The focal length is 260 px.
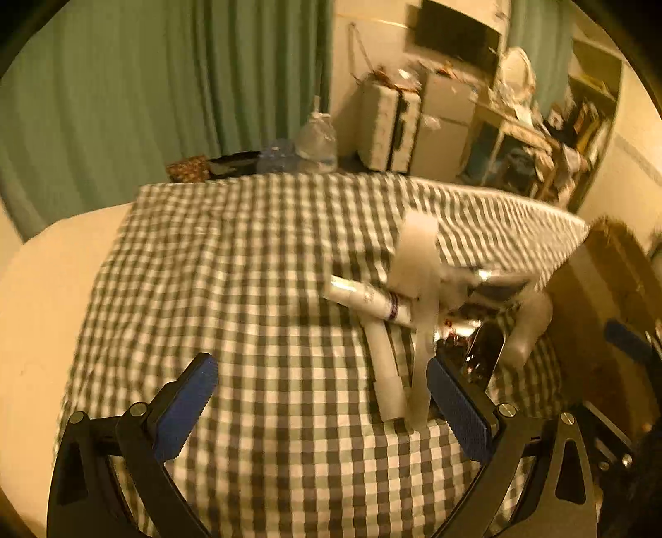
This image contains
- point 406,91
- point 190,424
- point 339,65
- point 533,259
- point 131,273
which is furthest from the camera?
point 339,65

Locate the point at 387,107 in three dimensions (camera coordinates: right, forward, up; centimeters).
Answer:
(38.3, 116.0, 100.1)

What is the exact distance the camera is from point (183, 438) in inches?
2.62

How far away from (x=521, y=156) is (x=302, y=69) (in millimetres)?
1567

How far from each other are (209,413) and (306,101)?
6.236ft

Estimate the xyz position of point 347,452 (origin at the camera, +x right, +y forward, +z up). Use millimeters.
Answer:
(20, 159, -126)

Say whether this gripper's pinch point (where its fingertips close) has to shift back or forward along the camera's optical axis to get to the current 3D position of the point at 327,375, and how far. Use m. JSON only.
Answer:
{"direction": "forward", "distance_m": 0.067}

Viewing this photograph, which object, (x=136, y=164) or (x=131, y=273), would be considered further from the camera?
(x=136, y=164)

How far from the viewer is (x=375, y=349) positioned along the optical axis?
210 millimetres

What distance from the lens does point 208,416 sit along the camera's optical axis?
168 mm

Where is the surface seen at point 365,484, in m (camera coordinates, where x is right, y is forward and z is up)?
(0.034, 0.144, -0.150)

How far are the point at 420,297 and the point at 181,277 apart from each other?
235 mm

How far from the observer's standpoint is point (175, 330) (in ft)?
0.676

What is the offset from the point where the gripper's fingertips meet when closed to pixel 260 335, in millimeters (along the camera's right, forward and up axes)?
(-52, 83, -10)

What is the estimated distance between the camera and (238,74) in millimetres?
1235

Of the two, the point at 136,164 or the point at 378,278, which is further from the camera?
the point at 136,164

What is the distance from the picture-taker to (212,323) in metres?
0.213

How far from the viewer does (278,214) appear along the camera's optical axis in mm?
283

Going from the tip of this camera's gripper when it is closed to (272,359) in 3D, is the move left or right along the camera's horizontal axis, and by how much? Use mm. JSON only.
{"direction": "left", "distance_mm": 39}

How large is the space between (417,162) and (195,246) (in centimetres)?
162.8

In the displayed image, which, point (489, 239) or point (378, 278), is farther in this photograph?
point (489, 239)

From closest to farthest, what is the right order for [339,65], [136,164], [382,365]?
[382,365] → [136,164] → [339,65]

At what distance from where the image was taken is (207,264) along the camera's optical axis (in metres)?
0.248

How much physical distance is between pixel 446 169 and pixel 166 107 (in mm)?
1829

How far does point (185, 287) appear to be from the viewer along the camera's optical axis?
9.12 inches

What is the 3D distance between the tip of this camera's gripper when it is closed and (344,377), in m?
0.081

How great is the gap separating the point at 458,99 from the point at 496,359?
170.1 cm
